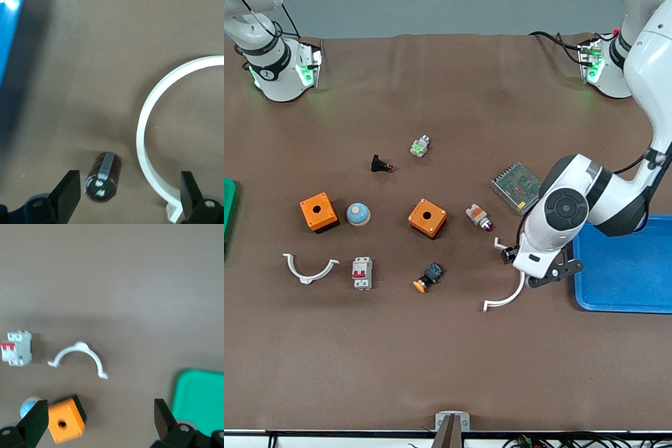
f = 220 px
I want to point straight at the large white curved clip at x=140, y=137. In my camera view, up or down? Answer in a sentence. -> In the camera picture, the vertical way to aim at the large white curved clip at x=140, y=137 is up.
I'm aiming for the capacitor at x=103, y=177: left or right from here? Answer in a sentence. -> The capacitor at x=103, y=177 is positioned to the gripper's left.
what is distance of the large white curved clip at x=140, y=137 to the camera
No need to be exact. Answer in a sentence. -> The range from the camera to the large white curved clip at x=140, y=137 is 0.21 metres.
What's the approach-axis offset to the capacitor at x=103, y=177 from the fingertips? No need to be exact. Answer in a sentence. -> The along-axis distance from the fingertips to the capacitor at x=103, y=177 works out to 0.03 metres.
